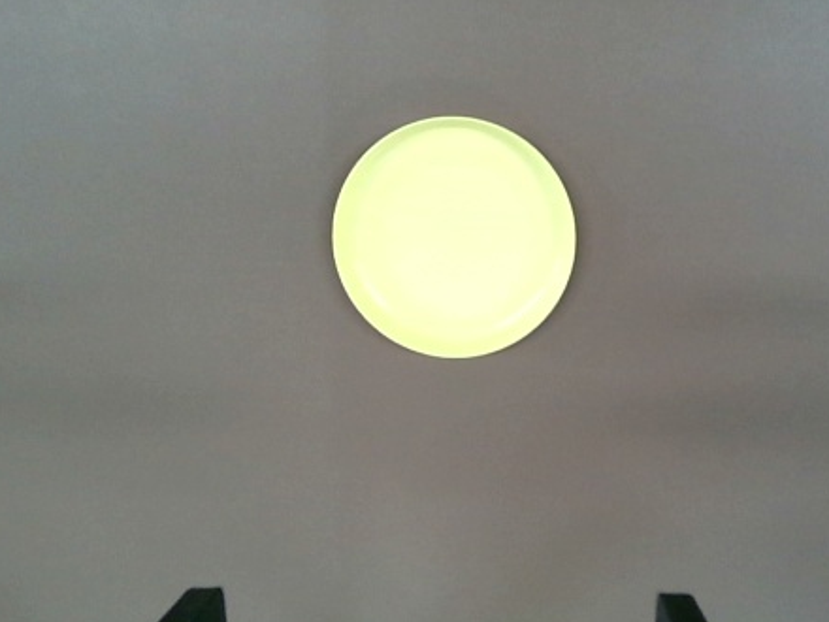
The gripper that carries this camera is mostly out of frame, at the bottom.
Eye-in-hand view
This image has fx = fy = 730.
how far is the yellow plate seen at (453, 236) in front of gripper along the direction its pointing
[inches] 16.4
